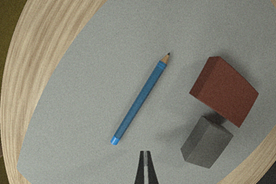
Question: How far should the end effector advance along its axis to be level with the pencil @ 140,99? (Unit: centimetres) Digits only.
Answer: 2.1

